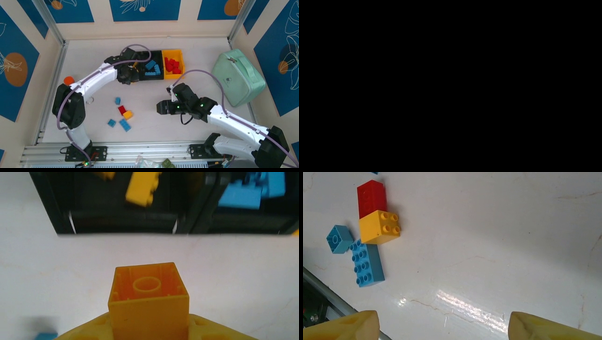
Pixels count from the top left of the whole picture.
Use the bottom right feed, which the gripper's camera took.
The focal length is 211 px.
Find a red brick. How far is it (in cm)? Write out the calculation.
Position in the image: (371, 198)
Edges: (358, 200), (386, 197)
Apparent span = sqrt((386 - 358)**2 + (200 - 197)**2) = 28 px
True span ~ 3.8 cm
Depth = focal length * true span / apparent span = 211 * 3.8 / 28 = 28.6 cm
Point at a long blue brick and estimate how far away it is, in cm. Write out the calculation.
Position in the image: (367, 262)
Edges: (354, 264), (380, 258)
Apparent span = sqrt((380 - 354)**2 + (264 - 258)**2) = 27 px
True span ~ 3.7 cm
Depth = focal length * true span / apparent span = 211 * 3.7 / 27 = 28.9 cm
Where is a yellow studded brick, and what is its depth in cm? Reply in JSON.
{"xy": [380, 226], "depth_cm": 24.9}
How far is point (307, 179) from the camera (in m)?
0.416
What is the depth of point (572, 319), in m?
0.168
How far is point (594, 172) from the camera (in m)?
0.163
